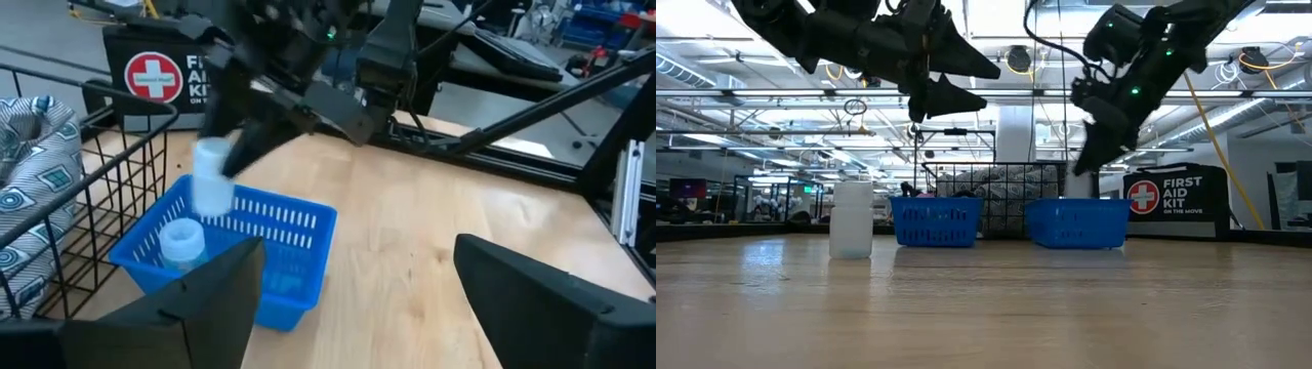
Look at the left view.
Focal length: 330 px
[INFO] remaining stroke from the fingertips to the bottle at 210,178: 13.9 cm
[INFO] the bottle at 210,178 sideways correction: 10.0 cm to the left
